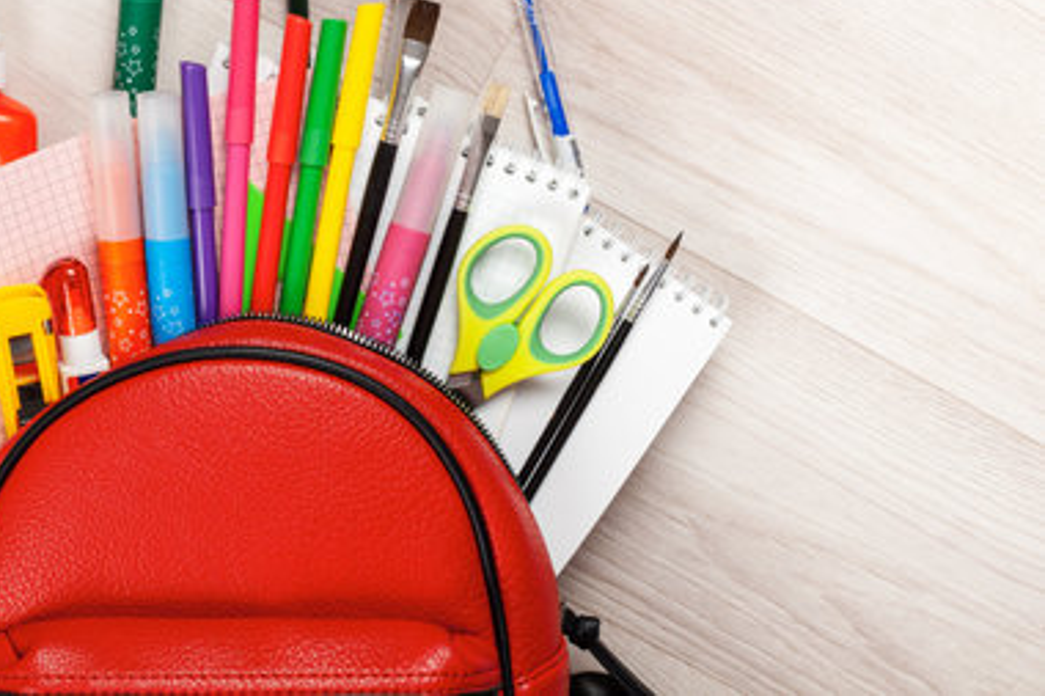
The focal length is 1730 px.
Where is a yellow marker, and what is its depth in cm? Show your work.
Pixel: (342, 158)
Endpoints: (314, 317), (372, 4)
Size in the image = √((372 − 314)² + (317 − 4)²) = 318 px
Actual size ≈ 12.2 cm
Depth = focal length × actual size ÷ size in the image = 1730 × 12.2 ÷ 318 = 66.4 cm
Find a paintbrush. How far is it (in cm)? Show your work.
Pixel: (386, 152)
Endpoints: (342, 323), (424, 1)
Size in the image = √((424 − 342)² + (323 − 1)²) = 332 px
Actual size ≈ 12.8 cm
Depth = focal length × actual size ÷ size in the image = 1730 × 12.8 ÷ 332 = 66.7 cm
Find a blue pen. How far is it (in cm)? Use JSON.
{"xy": [534, 37], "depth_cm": 70.1}
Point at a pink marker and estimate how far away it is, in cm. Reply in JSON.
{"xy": [237, 149], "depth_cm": 67.0}
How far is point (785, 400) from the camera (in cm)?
71.9
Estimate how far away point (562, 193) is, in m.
0.683
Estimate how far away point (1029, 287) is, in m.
0.715
